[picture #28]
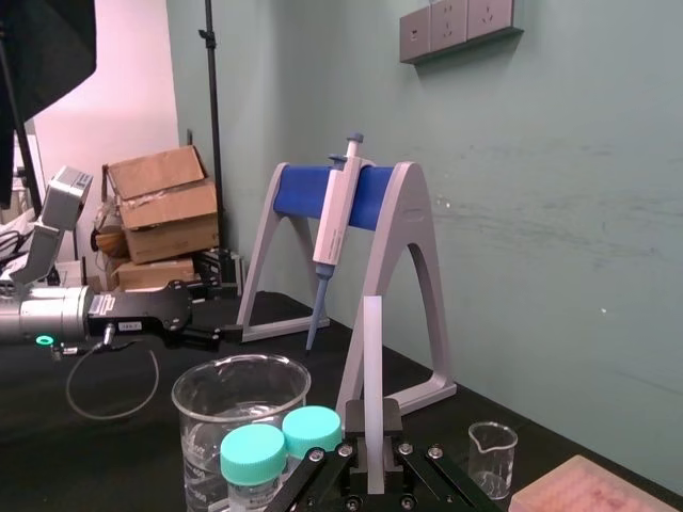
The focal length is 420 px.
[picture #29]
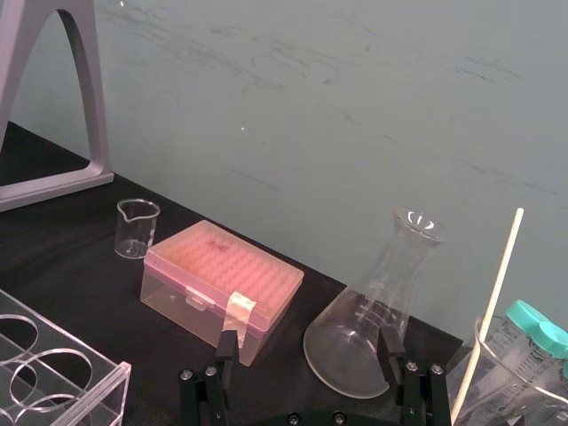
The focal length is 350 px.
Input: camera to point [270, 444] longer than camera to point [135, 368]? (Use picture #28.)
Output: no
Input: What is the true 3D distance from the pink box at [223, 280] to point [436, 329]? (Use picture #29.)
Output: 0.266m
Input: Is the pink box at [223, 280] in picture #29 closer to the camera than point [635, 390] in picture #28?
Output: yes
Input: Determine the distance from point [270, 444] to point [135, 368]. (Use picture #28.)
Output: 0.425m
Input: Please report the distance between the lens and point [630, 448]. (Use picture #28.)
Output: 0.621m
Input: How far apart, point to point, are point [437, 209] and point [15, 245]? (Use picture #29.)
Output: 0.595m
